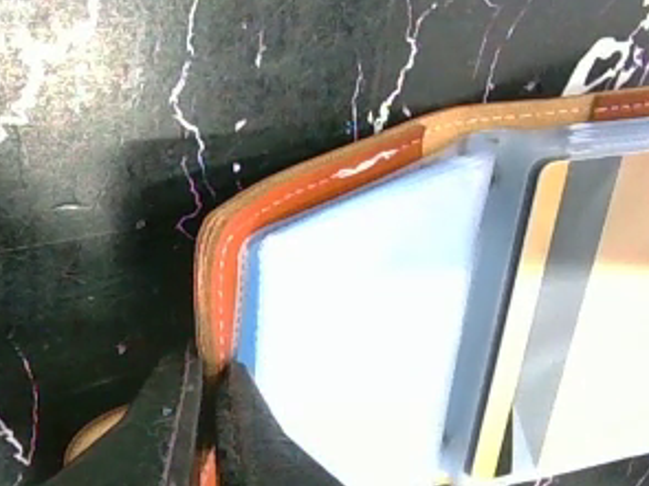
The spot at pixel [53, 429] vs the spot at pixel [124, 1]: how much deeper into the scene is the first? Roughly 2.6 cm
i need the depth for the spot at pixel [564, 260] Roughly 18.9 cm
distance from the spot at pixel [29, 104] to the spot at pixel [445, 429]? Roughly 12.7 cm
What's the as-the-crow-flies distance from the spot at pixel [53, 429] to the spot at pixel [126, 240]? Roughly 3.8 cm
